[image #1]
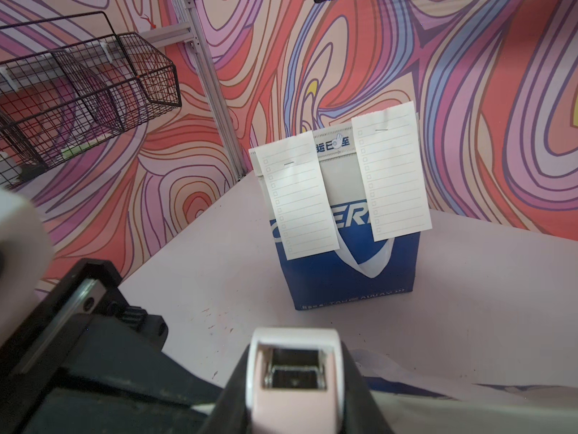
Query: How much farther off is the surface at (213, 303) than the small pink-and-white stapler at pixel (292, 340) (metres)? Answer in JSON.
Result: {"answer_m": 0.397}
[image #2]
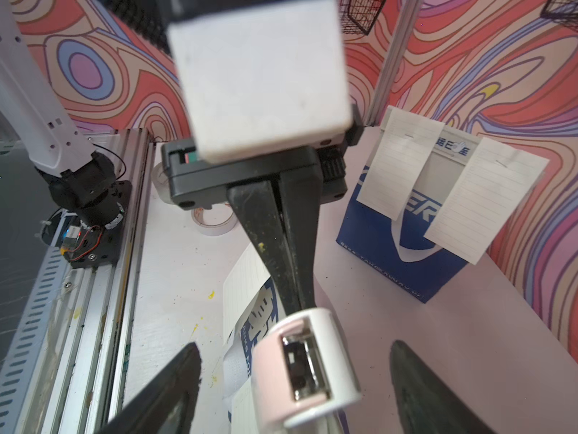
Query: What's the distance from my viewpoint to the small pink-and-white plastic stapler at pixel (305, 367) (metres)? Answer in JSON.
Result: {"answer_m": 0.085}
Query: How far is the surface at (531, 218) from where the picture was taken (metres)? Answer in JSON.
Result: {"answer_m": 0.460}
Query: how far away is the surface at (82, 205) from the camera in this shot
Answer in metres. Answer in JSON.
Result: {"answer_m": 0.422}
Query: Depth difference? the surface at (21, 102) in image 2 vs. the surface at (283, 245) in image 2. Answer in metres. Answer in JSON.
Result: {"answer_m": 0.185}
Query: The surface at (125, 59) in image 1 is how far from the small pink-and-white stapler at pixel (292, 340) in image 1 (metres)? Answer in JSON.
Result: {"answer_m": 0.637}
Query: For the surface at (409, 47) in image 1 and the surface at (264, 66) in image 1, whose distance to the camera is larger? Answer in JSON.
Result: {"answer": "surface at (264, 66) in image 1"}
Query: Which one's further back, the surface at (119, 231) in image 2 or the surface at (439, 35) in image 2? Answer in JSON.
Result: {"answer": "surface at (439, 35) in image 2"}
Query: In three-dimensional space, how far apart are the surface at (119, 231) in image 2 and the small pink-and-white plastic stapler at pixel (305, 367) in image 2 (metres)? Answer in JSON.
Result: {"answer_m": 0.521}
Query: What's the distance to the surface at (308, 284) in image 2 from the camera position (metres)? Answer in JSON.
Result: {"answer_m": 0.126}
